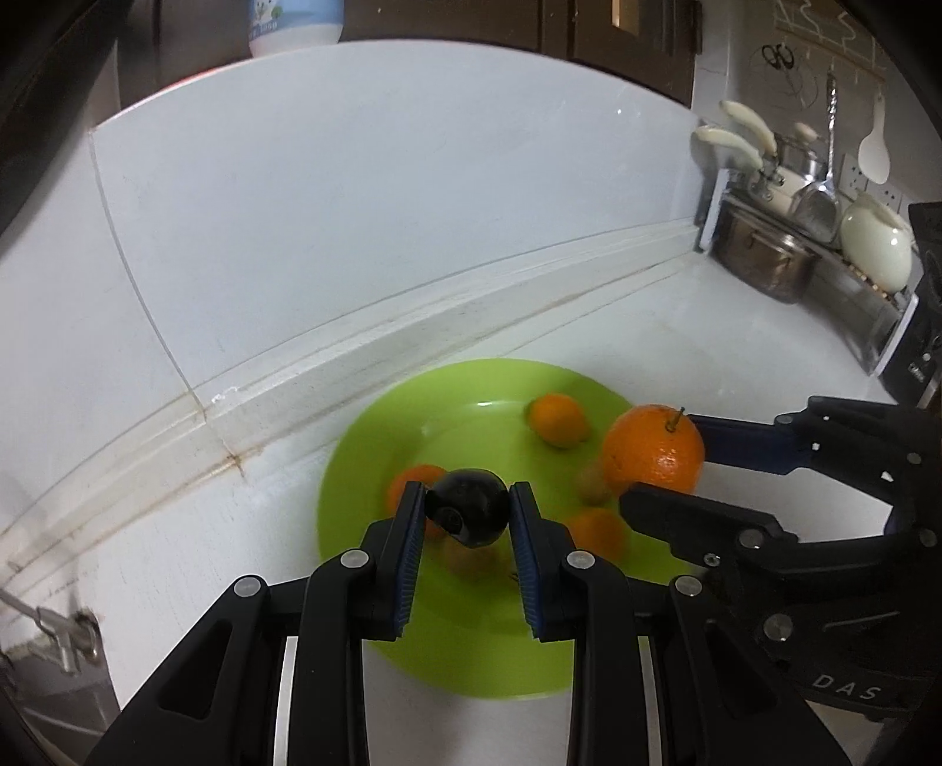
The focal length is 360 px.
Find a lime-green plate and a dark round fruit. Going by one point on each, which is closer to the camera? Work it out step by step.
Lime-green plate: pixel (471, 665), depth ≈ 12.9 cm
Dark round fruit: pixel (468, 514), depth ≈ 10.5 cm
Compare the depths: 10.5 < 12.9
Answer: dark round fruit
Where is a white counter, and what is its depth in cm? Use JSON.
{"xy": [706, 329], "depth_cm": 33.2}
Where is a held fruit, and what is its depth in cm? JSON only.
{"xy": [597, 530], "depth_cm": 15.9}
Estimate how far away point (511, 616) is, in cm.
15.3
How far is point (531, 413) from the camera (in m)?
0.220
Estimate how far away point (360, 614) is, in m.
0.065
